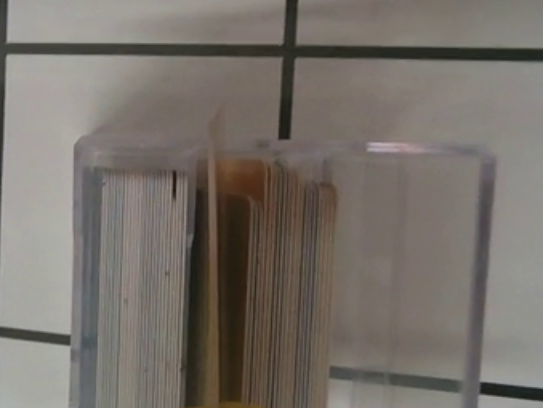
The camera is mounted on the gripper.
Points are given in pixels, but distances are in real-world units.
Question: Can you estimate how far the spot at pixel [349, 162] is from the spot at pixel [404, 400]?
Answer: 7.6 cm

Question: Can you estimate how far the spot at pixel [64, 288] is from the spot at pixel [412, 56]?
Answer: 13.6 cm

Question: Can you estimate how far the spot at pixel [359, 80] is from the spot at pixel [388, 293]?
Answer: 6.6 cm

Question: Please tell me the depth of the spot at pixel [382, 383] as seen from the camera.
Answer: Maybe 20.1 cm.

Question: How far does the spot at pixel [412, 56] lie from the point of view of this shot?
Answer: The camera is 19.6 cm from the spot at pixel [412, 56].

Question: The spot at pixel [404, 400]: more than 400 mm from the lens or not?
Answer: No

